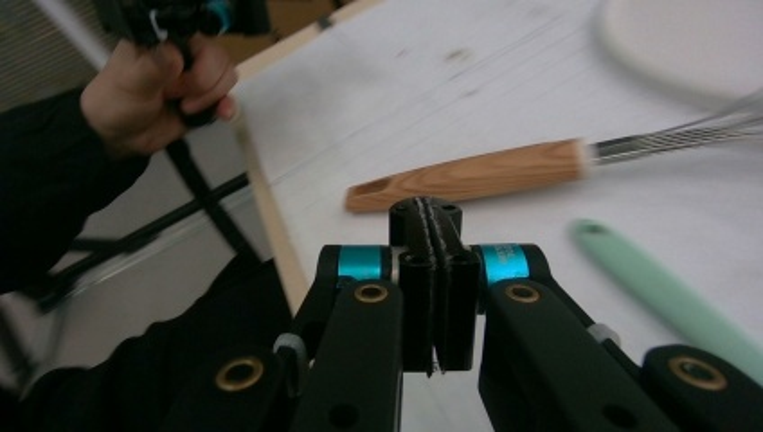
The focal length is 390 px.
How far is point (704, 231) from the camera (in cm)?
15.1
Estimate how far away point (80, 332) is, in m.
1.218
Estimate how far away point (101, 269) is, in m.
1.398
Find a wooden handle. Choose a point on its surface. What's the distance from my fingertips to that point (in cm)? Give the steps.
Where the fingertips would meet: pixel (413, 237), depth ≈ 11.2 cm
Wooden handle: pixel (544, 164), depth ≈ 17.3 cm
Ahead = object depth - fingertip depth = 17.3 - 11.2 = 6.1 cm
Right of the fingertips ≈ 6.3 cm
Down from the fingertips ≈ -2.9 cm
Straight-line distance = sqrt(ahead^2 + right^2 + down^2) = sqrt(6.1^2 + 6.3^2 + (-2.9)^2) = 9.2 cm
